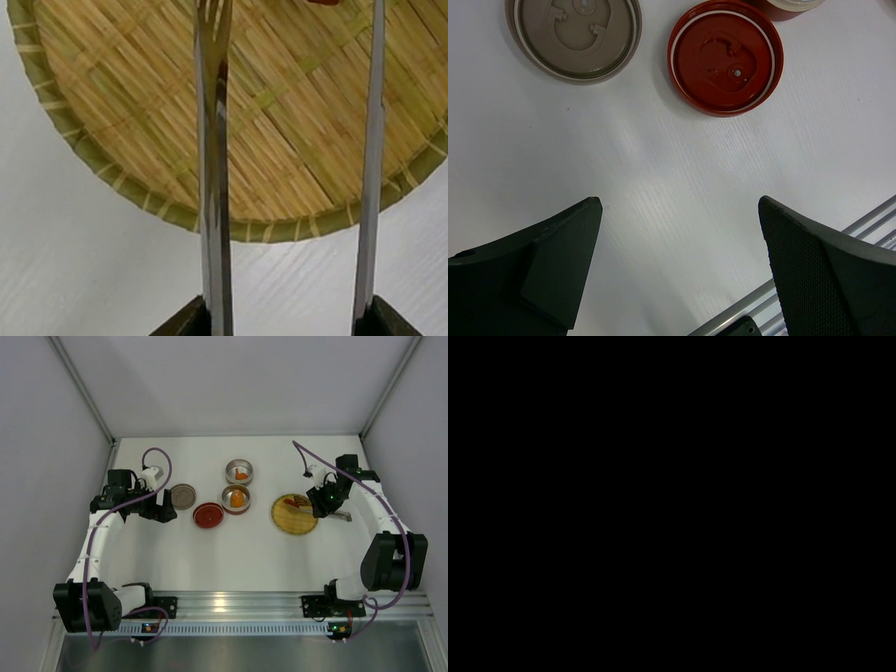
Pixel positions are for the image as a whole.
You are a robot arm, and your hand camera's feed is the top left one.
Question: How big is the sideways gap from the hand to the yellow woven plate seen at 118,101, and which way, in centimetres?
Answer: Left 6.7 cm

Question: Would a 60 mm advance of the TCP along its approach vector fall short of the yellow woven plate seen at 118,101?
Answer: Yes

